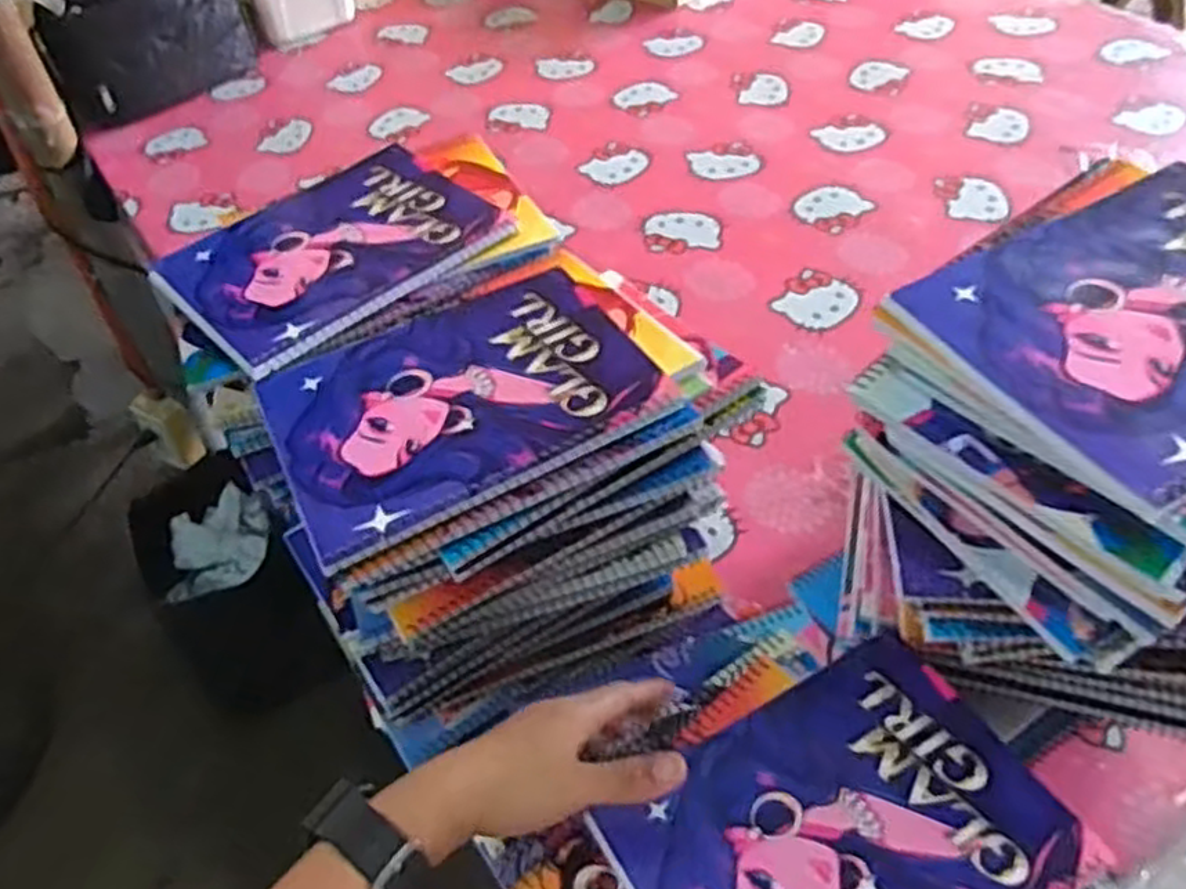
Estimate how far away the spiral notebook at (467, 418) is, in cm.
49.7
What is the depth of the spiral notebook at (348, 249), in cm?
59.3
